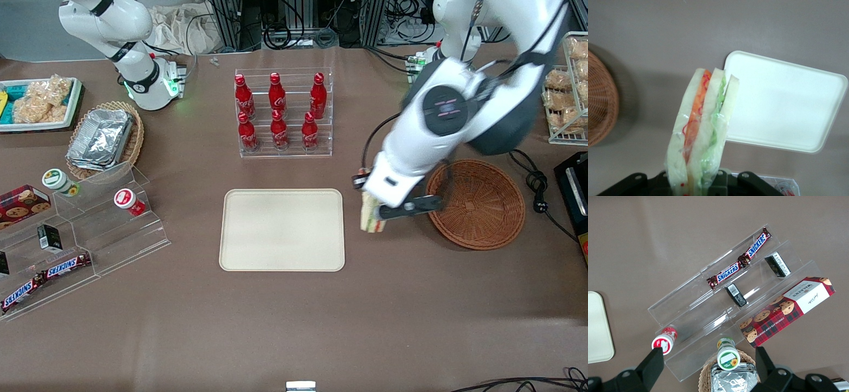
relative depth the sandwich near (702,134) wrt point (653,184): 2.5 cm
nearer of point (678,36) and the tray near (783,104): point (678,36)
camera range to the basket near (599,107): 42.2 cm
depth of point (656,111): 45.2 cm
point (705,131) depth value: 13.0 cm
